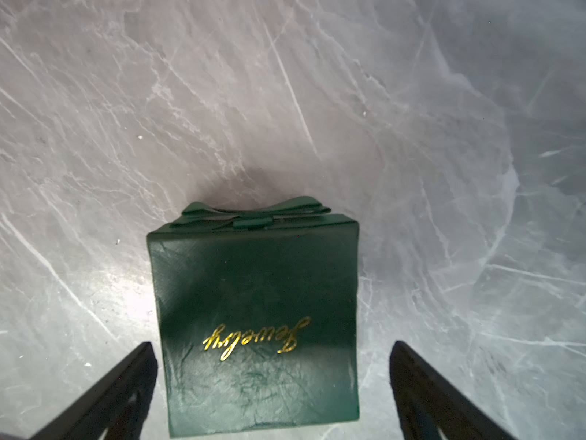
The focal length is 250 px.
**For a straight-on approach to the lid at pixel x=256, y=305, what lateral and vertical repositioning does the gripper need first in cm? Just the number. Positive means right and down.**
-0.7, -1.7

**From the tips of the fingers, how far forward along the approach axis is the lid at pixel x=256, y=305 in cm? Just the number.**
0.8

